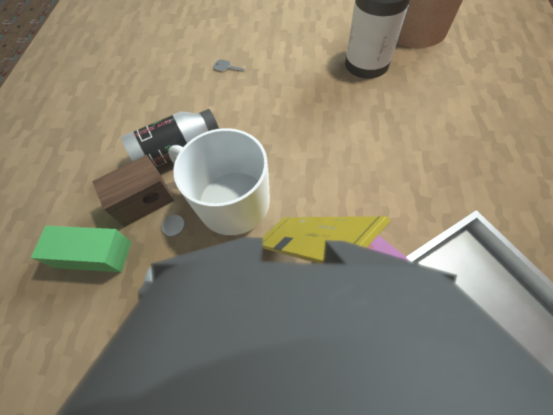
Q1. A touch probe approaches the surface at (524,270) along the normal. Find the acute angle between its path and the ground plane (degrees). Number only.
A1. 1

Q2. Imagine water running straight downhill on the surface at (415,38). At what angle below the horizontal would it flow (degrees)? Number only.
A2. 89

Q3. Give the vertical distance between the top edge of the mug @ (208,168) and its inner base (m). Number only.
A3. 0.07

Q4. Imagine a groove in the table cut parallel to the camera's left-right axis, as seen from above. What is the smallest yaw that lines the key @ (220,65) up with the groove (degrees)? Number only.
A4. 20

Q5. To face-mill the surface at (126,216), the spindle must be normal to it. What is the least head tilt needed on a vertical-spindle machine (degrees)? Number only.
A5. 90

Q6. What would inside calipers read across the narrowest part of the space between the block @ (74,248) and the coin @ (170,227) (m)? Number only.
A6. 0.03

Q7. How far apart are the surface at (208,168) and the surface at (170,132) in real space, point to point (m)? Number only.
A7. 0.06

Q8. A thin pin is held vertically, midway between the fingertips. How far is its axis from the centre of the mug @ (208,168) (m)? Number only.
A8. 0.14

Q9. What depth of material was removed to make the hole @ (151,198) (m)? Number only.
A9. 0.01

